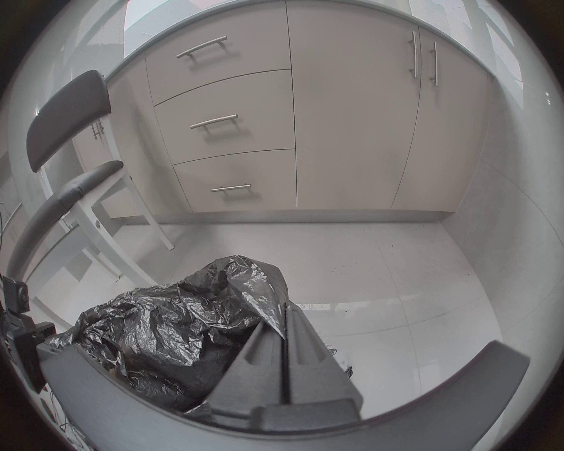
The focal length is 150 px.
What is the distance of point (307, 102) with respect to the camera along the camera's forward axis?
331 mm

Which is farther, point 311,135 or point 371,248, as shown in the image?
point 371,248

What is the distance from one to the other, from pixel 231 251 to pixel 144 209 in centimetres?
38.7

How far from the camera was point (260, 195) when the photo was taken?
1.771 feet

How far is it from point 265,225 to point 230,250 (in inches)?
7.46

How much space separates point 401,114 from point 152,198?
3.323 ft

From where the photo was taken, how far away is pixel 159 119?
0.350m

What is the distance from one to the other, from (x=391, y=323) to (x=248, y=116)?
0.708 metres

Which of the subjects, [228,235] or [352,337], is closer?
[352,337]

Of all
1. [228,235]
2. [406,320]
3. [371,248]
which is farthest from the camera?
[228,235]

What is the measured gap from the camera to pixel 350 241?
22.64 inches

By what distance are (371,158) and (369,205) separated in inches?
7.28

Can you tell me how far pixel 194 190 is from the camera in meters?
0.541

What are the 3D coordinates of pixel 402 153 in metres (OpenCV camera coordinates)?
(0.386, -0.234, 0.382)

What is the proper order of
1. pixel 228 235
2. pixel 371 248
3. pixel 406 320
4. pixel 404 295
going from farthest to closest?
pixel 228 235, pixel 371 248, pixel 404 295, pixel 406 320

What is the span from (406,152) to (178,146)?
759 mm

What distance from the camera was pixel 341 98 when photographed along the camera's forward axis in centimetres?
31.3

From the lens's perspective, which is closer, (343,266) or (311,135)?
(311,135)

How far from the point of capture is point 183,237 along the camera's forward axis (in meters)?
0.665

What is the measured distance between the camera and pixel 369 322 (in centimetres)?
34.2

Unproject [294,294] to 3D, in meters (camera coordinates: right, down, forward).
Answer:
(0.035, 0.205, 0.433)

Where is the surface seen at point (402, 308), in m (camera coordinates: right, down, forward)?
(0.364, 0.249, 0.350)

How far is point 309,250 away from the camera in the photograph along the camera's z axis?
55.8 cm
